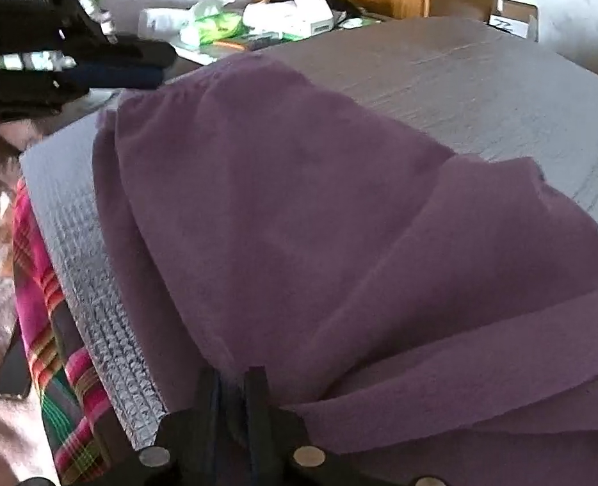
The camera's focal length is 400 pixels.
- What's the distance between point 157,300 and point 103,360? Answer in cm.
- 3.5 centimetres
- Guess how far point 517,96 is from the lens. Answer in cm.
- 33.5 centimetres
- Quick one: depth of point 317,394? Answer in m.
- 0.131 metres
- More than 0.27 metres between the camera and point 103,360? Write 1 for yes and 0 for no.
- 0
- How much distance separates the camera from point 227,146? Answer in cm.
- 21.5 centimetres
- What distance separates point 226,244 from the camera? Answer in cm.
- 17.2 centimetres
